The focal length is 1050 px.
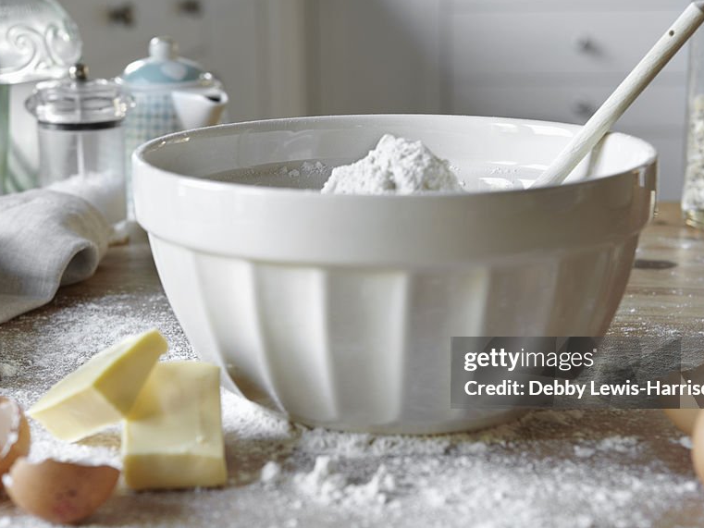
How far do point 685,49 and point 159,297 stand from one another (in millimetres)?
2077

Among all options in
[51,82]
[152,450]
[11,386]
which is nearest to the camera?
[152,450]

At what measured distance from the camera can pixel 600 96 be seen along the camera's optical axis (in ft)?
9.76

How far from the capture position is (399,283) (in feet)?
1.75

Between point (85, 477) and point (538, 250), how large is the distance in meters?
0.25

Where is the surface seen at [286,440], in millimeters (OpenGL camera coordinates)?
(-37, -101, -601)

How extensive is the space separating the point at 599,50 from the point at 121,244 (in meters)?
2.11

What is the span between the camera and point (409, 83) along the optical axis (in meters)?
3.12

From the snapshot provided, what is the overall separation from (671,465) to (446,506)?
0.14 metres

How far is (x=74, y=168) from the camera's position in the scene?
4.01 ft

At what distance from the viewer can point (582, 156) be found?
667 mm

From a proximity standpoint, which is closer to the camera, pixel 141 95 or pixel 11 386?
pixel 11 386

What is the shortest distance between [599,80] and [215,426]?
259 cm

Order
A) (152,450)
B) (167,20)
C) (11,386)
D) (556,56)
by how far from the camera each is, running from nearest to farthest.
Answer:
(152,450) < (11,386) < (167,20) < (556,56)

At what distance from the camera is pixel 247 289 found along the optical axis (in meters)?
0.56

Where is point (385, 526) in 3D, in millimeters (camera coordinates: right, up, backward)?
(16, -126, -506)

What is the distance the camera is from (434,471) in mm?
565

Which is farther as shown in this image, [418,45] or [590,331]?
[418,45]

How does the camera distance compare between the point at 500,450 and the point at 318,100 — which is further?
the point at 318,100

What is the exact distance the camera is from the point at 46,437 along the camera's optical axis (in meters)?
0.62

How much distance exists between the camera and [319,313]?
547mm

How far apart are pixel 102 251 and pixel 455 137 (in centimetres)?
43

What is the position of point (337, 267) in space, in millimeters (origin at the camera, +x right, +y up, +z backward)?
(-7, -2, -532)
